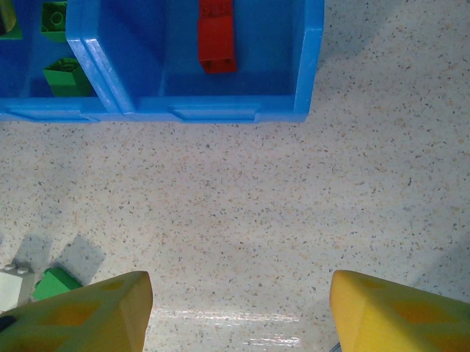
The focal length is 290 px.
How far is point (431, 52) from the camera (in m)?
0.263
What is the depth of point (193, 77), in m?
0.286
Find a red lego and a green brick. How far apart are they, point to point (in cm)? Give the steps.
Red lego: at (216, 40), depth ≈ 25.2 cm
Green brick: at (56, 282), depth ≈ 28.6 cm
Gap across the image ≈ 27.9 cm
Depth gap = 28.6 - 25.2 = 3.4 cm
Straight-line distance = sqrt(gap across the image^2 + depth gap^2) = sqrt(27.9^2 + 3.4^2) = 28.1 cm
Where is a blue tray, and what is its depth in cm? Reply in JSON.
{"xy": [134, 47], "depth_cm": 22.6}
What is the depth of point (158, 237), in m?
0.290
